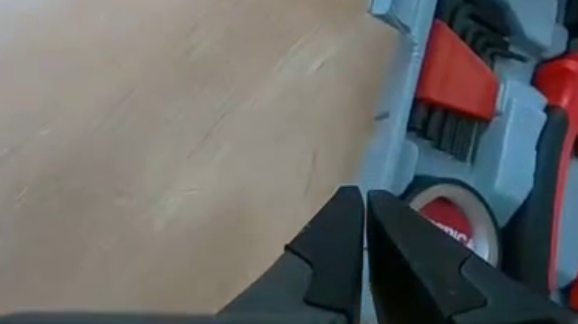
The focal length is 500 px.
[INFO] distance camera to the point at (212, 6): 0.16 metres
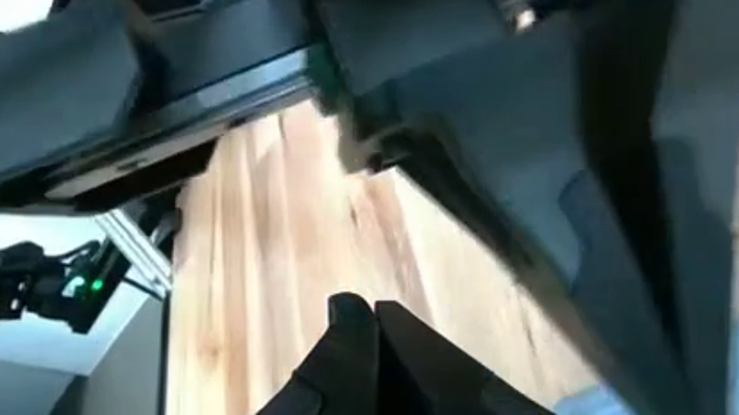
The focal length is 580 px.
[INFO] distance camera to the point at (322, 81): 0.09 metres
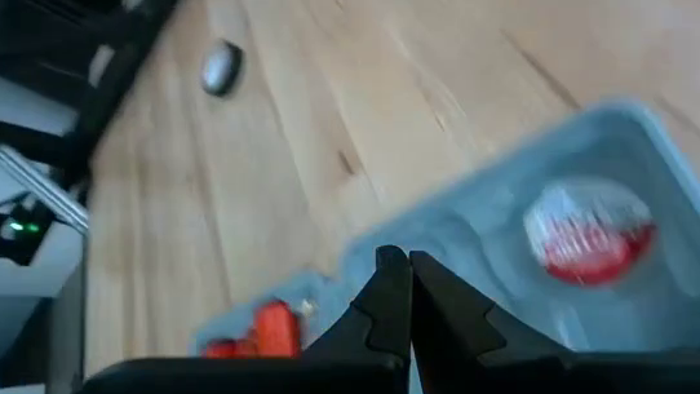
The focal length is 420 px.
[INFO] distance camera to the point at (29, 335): 3.43 metres
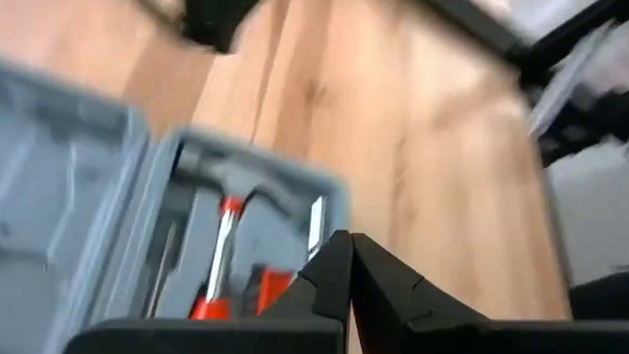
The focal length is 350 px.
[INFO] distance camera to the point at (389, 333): 0.06 metres
